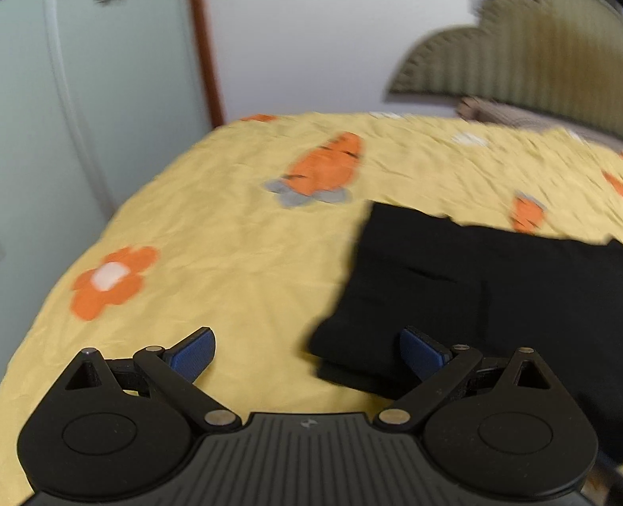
- Locate a bed and estimate the distance from the camera (cm).
- (232, 241), 25.4cm
- What's the camera's distance to the surface at (254, 157)? Reply in plain English.
- By my estimate, the surface at (254, 157) is 40.7cm from the camera.
- the surface at (322, 203) vs the surface at (276, 81), which is further away
Reply in plain English.
- In this photo, of the surface at (322, 203) and the surface at (276, 81), the more distant one is the surface at (276, 81).
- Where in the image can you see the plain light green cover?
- I'd need a view that shows the plain light green cover, and this one doesn't.
